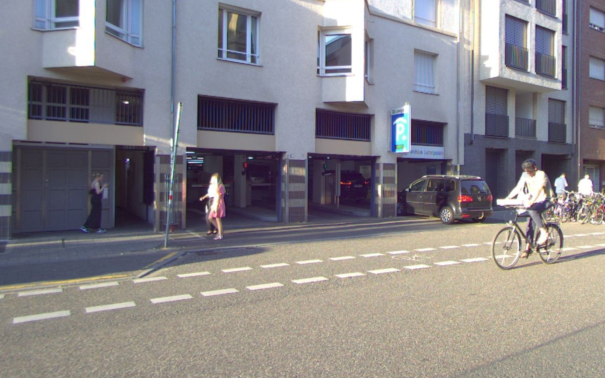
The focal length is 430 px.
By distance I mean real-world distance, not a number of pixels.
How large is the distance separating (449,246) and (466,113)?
11.1 meters

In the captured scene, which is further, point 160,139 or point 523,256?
point 160,139

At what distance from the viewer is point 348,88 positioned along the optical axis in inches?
570

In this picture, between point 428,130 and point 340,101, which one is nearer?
point 340,101

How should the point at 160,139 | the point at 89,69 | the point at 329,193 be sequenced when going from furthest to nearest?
the point at 329,193 > the point at 160,139 > the point at 89,69

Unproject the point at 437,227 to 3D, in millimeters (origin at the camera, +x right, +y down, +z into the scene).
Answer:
(4167, 1136, 12995)

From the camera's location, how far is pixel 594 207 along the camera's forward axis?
14.7 metres

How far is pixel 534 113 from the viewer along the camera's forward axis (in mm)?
21076

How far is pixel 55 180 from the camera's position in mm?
12394

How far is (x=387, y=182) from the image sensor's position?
644 inches

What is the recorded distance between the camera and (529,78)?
19.2 metres

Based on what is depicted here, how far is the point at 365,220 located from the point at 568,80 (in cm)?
1636

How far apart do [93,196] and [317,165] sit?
10717 mm

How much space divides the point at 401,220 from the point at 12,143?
37.7 ft

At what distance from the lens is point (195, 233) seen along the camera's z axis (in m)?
11.3

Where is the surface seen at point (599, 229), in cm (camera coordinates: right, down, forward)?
(865, 115, 1197)

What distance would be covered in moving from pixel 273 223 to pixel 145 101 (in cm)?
496

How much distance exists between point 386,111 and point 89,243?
1086 cm

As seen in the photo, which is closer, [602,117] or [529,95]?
[529,95]

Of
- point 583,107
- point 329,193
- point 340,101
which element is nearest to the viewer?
point 340,101

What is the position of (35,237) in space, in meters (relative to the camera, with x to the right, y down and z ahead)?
(-6.21, 1.09, 10.65)

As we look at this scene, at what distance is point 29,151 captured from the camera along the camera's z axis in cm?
1208

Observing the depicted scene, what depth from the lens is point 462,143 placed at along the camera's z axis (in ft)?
60.7
